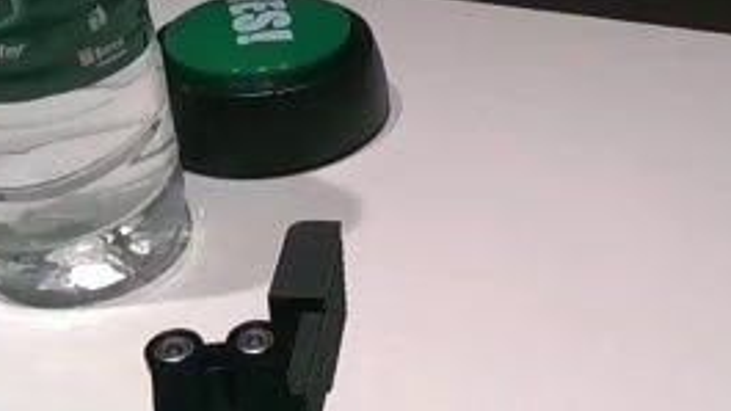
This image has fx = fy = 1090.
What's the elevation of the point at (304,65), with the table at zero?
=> About 3.0 cm.
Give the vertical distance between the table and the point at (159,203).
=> About 2.1 cm.
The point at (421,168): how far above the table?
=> About 0.0 cm.
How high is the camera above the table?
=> About 19.0 cm.
